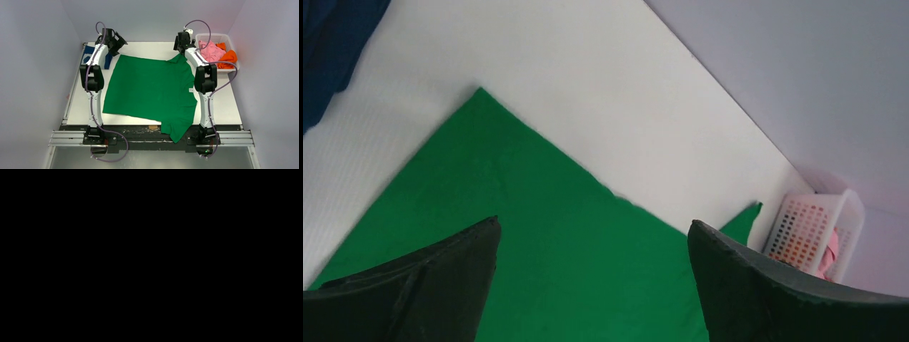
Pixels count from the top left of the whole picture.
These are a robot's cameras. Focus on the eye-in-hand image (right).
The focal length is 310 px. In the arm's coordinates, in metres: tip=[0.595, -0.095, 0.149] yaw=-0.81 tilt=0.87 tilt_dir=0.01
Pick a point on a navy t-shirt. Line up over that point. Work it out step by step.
Navy t-shirt: pixel (332, 42)
Going straight down, the gripper lands at: (503, 174)
Error right in the picture ~ -0.086 m
Error up in the picture ~ 0.083 m
Picture right, in the arm's axes = (cos(yaw), sin(yaw)) = (cos(-0.81), sin(-0.81)) = (0.689, -0.724)
Picture up, in the arm's axes = (-sin(yaw), cos(yaw)) = (0.724, 0.689)
Move = error right * picture right + error up * picture up = -0.086 * (0.689, -0.724) + 0.083 * (0.724, 0.689) = (0.001, 0.119) m
New position = tip + move = (0.595, -0.095) + (0.001, 0.119) = (0.596, 0.024) m
Length of the move = sqrt(0.001**2 + 0.119**2) = 0.119 m
Lined up to begin with (within 0.02 m)? 0.119 >= 0.02, so no
